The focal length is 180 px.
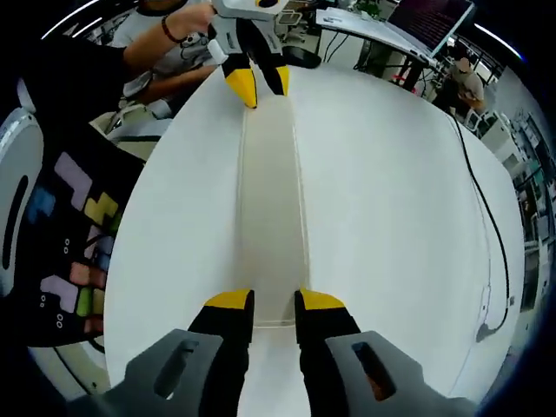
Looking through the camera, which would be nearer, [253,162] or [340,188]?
[253,162]

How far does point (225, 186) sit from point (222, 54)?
0.149 meters

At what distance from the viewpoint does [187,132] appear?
0.702ft

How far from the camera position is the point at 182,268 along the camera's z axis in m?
0.152

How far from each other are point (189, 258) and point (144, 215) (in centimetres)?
8.0

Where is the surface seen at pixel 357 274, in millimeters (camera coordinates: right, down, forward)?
(77, 62, 153)

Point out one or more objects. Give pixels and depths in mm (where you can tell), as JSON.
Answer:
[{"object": "cable", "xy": [499, 235]}, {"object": "case", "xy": [272, 208], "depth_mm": 148}, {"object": "laptop", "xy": [430, 17]}]

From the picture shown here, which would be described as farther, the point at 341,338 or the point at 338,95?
the point at 338,95

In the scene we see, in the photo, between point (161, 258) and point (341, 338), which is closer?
point (341, 338)

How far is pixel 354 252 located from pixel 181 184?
0.195 m

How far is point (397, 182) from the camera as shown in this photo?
19.1 centimetres

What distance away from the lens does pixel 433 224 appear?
0.561 ft

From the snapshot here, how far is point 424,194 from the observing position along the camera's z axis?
18.6 cm

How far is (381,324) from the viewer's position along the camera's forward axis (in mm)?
133

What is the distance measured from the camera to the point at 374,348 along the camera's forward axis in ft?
0.148

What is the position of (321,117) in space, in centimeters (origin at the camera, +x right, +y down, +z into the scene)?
(6.3, -12.4, 22.5)

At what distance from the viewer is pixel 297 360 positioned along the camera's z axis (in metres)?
0.123

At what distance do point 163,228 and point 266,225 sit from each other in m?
0.112
